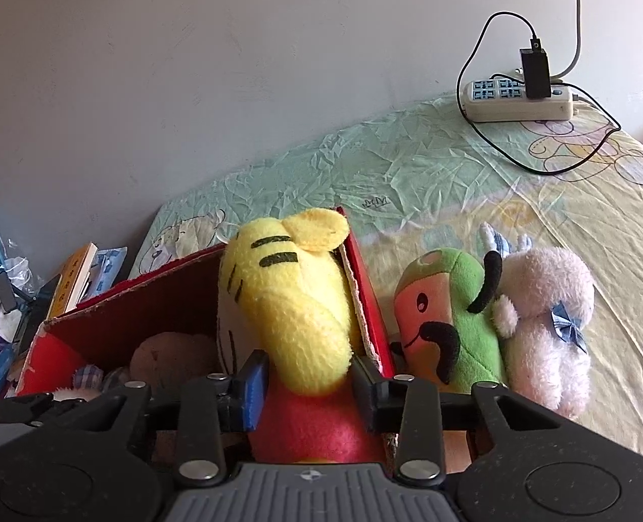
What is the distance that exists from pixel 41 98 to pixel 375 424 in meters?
0.759

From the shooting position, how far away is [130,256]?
74.6cm

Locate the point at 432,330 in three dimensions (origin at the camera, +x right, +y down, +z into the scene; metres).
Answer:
(0.063, 0.039, 0.203)

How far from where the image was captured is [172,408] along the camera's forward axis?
0.274 ft

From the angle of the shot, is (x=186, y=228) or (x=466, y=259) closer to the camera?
(x=466, y=259)

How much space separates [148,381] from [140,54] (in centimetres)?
53.0

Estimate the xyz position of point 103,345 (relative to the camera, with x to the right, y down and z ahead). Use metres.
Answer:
(-0.198, 0.077, 0.298)

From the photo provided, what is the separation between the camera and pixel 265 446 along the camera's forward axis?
12.2 centimetres

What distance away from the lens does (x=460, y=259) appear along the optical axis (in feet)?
0.787

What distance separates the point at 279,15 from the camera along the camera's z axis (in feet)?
1.606

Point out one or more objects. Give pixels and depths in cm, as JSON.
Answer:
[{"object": "green plush", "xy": [453, 323], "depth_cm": 21.3}, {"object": "bed", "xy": [588, 222], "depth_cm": 30.4}]

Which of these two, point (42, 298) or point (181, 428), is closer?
point (181, 428)

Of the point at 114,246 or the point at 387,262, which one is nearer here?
the point at 387,262

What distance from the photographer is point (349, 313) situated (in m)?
0.149

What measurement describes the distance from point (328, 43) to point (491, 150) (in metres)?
0.301

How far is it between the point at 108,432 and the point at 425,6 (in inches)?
25.38

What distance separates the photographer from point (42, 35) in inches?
16.94

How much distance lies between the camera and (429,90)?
58.5cm
